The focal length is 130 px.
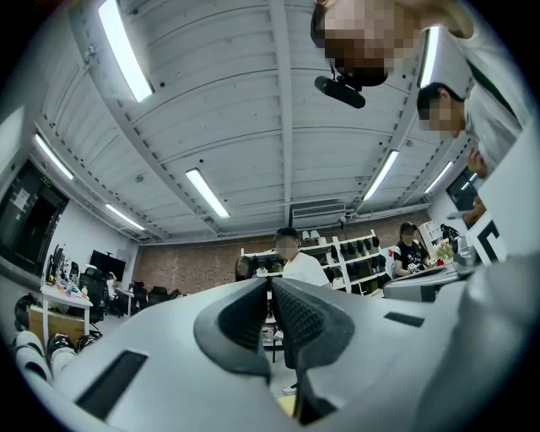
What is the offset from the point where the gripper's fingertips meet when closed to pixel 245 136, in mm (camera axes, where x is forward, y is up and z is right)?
(1413, 1122, -308)

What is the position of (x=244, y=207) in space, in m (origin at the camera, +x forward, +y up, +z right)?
(2.821, 0.209, -0.544)

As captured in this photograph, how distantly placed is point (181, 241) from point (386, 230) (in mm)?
6192

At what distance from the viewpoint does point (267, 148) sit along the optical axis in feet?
5.65

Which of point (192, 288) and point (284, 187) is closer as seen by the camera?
point (284, 187)

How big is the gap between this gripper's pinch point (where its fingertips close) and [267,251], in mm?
2601

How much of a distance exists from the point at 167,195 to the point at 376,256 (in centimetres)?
459.9

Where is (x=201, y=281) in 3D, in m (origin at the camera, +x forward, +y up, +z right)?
(2.910, -1.701, -1.760)

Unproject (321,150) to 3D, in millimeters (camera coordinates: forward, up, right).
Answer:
(1793, 1037, 836)

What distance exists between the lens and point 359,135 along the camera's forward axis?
153.0cm

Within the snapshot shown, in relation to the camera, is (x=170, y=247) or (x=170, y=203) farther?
(x=170, y=247)

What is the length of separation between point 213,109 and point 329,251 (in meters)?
3.05

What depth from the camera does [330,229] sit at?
325.3 centimetres

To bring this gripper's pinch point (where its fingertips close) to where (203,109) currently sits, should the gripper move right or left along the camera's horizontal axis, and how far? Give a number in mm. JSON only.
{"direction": "left", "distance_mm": 767}

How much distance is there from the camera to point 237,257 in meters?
3.18

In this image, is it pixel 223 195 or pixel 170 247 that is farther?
pixel 170 247

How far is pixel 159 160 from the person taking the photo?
5.165 ft

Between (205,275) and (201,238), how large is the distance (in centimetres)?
110.3

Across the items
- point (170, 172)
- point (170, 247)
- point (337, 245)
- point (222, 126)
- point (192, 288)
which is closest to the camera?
point (222, 126)

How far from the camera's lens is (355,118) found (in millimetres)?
1314

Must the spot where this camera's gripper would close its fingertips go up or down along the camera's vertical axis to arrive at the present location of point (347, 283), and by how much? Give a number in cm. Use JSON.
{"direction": "down", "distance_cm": 120.0}

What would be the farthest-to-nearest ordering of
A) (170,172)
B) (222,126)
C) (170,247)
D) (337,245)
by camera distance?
(170,247) → (337,245) → (170,172) → (222,126)

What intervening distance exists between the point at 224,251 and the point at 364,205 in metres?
4.04

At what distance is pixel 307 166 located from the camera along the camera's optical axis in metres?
2.06

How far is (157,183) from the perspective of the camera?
1.94 meters

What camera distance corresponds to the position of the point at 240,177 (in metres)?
2.13

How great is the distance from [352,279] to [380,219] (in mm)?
2393
